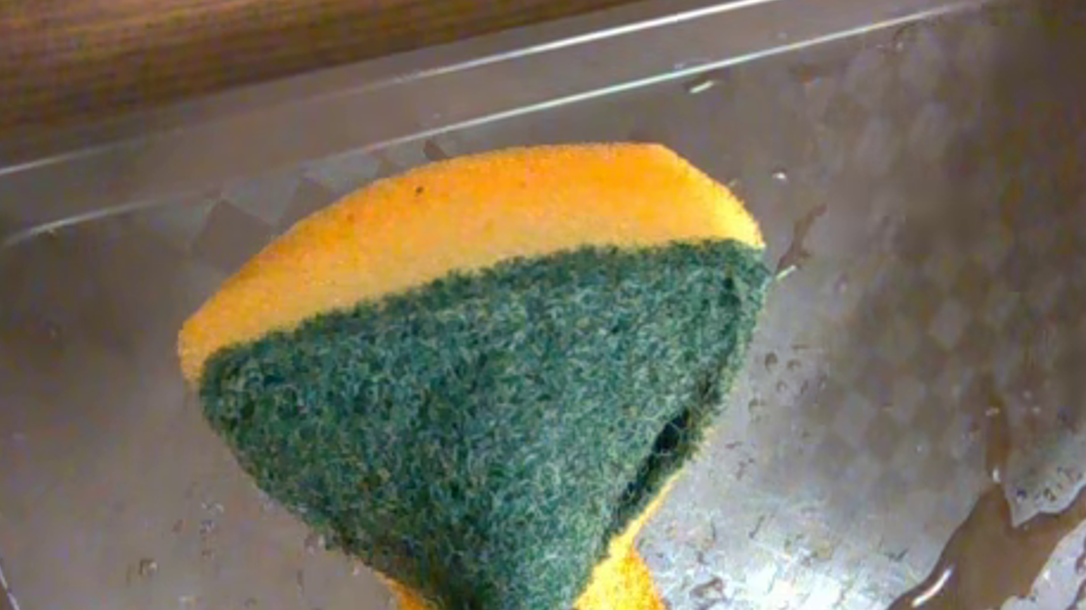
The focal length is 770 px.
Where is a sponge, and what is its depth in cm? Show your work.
Position in the image: (464, 354)
Edges: (194, 384), (692, 449)
Size in the image = √((692 - 194)² + (449 - 384)²) = 502 px
Real size ≈ 5.0 cm
Depth = focal length × real size / size in the image = 770 × 5.0 / 502 = 7.7 cm
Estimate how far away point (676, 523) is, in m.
0.21
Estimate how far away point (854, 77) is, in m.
0.19
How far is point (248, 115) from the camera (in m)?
0.15
